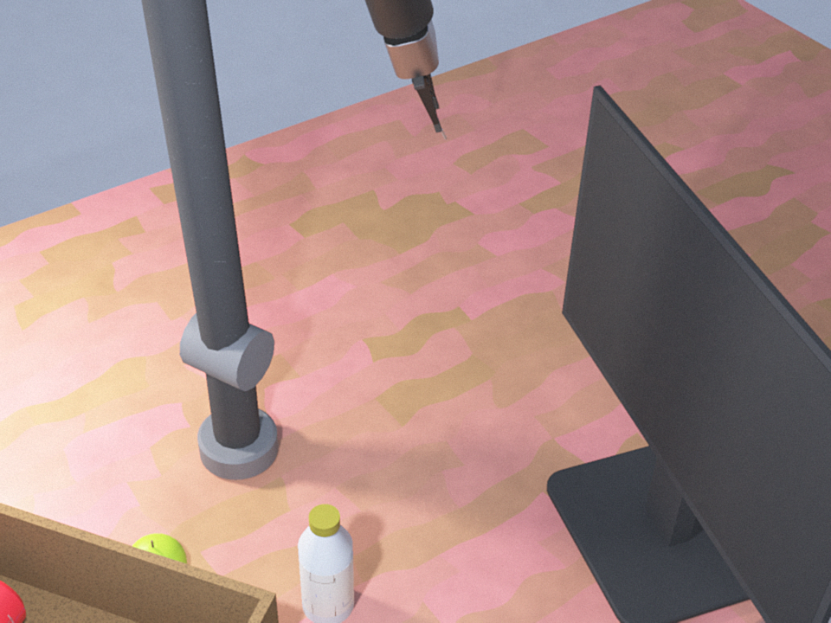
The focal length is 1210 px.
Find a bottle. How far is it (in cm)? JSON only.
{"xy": [326, 567], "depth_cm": 116.9}
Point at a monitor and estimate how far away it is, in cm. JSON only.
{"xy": [692, 402], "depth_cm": 116.1}
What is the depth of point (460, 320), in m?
1.579
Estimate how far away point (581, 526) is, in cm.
132.5
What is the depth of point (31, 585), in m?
1.260
